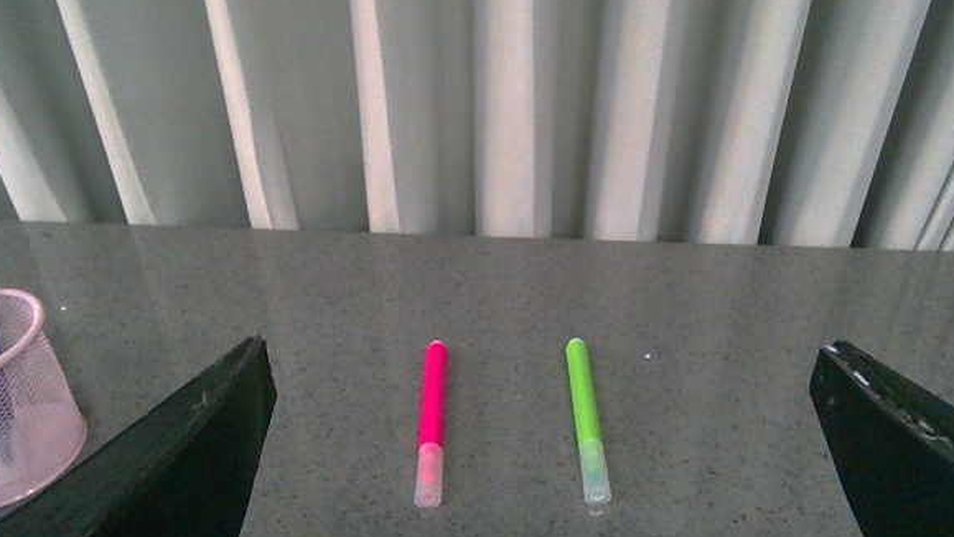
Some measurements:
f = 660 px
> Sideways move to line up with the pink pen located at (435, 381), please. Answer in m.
0.039 m to the left
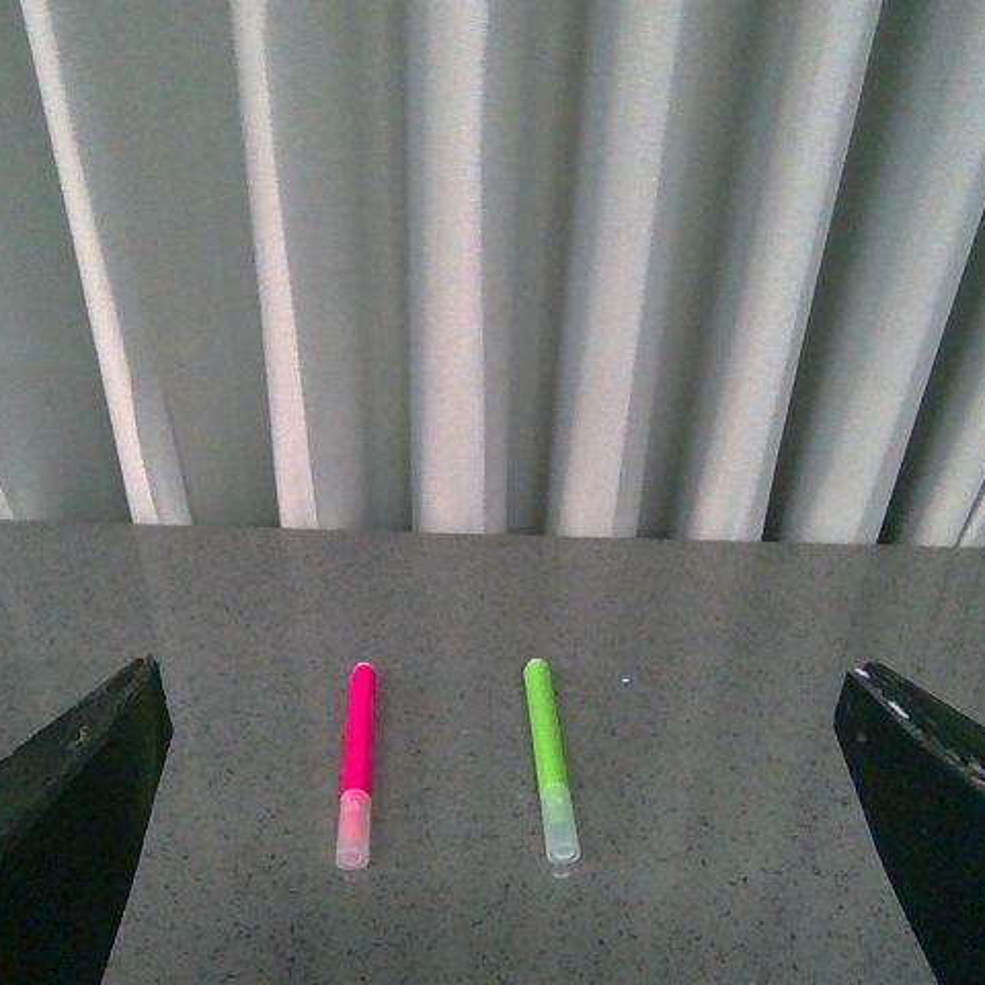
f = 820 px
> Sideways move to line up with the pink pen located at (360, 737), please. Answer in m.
0.042 m to the left
